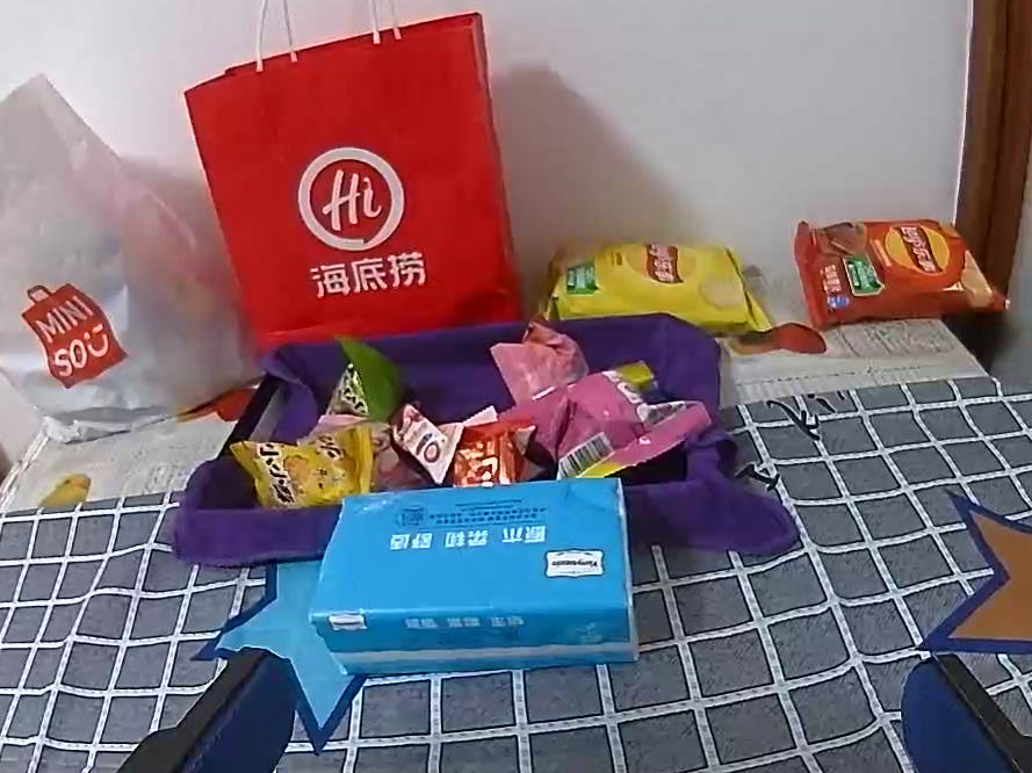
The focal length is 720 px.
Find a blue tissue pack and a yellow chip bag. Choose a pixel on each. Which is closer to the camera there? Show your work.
Blue tissue pack: at (504, 575), depth ~ 32.5 cm
Yellow chip bag: at (698, 287), depth ~ 58.5 cm
Comparison: 32.5 < 58.5
Closer: blue tissue pack
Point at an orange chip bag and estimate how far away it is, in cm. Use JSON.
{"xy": [865, 271], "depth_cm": 59.2}
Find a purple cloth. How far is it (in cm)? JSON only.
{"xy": [685, 496], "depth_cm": 39.1}
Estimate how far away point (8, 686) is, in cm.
32.9
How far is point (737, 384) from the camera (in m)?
0.530
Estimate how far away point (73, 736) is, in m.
0.306
